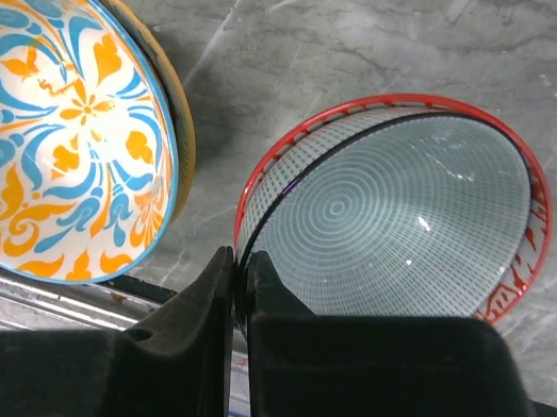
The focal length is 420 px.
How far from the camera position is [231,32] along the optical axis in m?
0.18

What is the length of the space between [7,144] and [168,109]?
105 mm

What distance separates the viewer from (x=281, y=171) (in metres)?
0.13

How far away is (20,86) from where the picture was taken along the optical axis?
7.08 inches

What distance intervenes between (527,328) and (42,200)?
272 mm

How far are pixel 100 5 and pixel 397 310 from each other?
6.23 inches

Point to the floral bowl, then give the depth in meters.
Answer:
(41,124), 0.188 meters

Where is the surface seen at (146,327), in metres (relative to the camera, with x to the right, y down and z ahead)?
(-0.025, 0.023, 0.079)

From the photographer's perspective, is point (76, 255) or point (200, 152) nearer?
point (76, 255)

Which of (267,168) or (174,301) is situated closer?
(174,301)

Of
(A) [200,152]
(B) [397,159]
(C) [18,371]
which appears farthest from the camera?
(A) [200,152]

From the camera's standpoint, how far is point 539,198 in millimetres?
154

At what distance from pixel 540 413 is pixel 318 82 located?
0.26 meters

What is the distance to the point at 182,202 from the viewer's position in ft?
0.52

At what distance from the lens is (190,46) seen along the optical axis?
188 mm

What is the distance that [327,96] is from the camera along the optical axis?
0.19 m

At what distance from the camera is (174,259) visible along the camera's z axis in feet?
0.81

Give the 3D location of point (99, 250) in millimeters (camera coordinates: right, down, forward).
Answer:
(-75, 18, 172)
